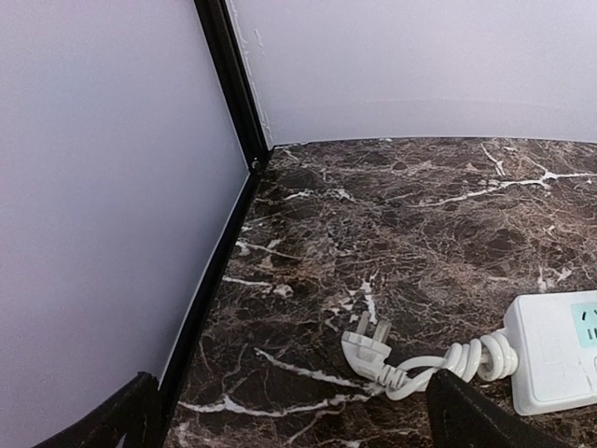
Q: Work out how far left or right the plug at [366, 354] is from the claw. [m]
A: About 0.043 m to the right.
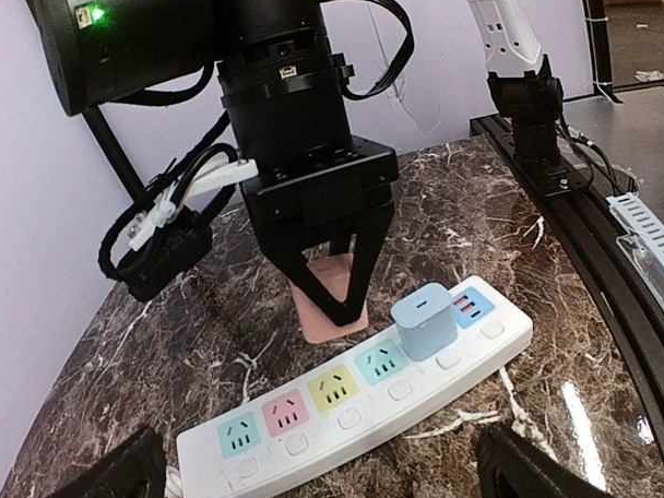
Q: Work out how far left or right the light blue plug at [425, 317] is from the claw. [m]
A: About 0.069 m to the right.
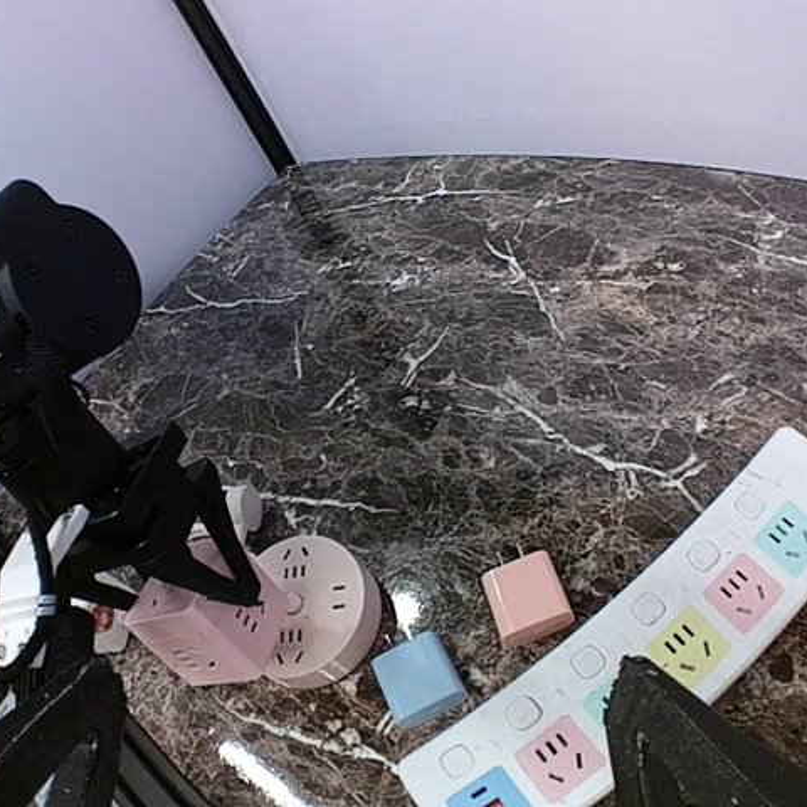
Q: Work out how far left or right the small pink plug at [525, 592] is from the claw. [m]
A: About 0.087 m to the right.
